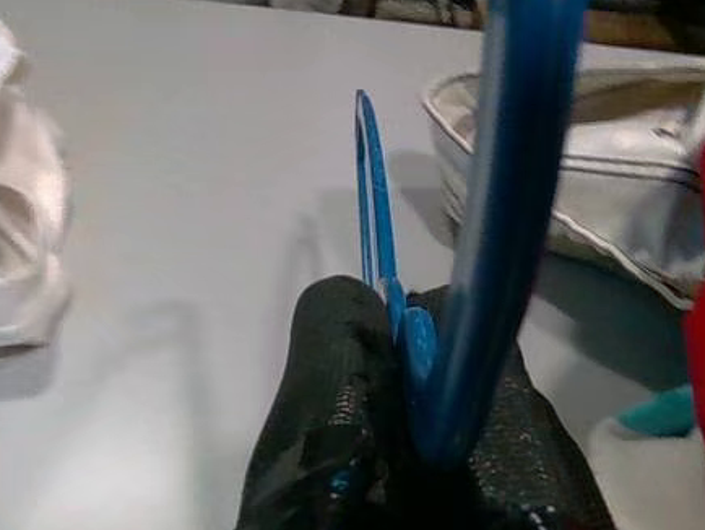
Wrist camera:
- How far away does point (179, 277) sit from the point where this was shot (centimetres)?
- Roughly 28.6 cm.
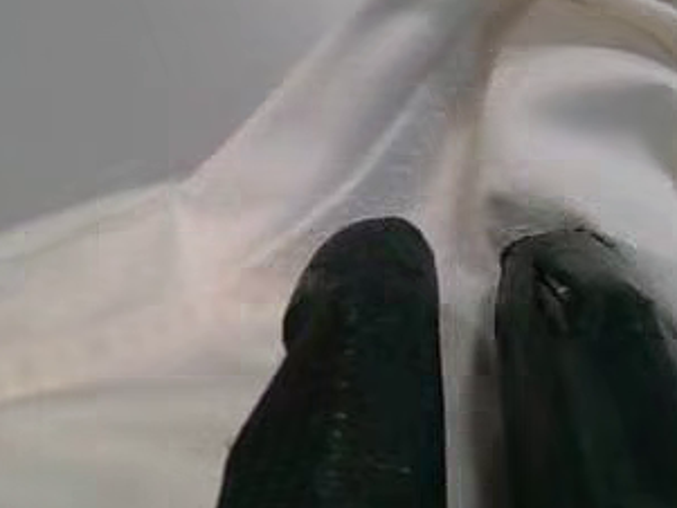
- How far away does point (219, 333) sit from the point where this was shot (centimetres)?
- Roughly 12.9 cm.
